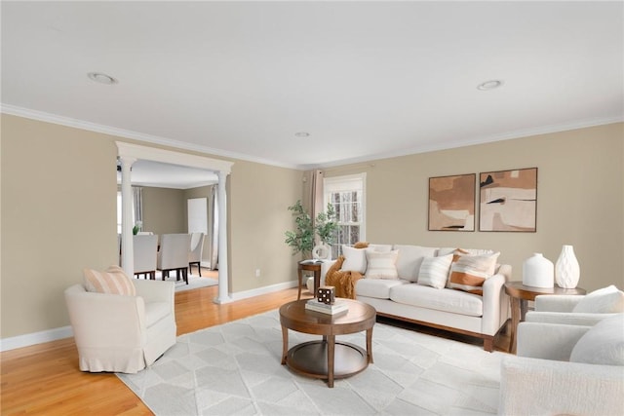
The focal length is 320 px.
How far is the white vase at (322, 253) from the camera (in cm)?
534.0
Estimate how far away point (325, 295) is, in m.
2.789
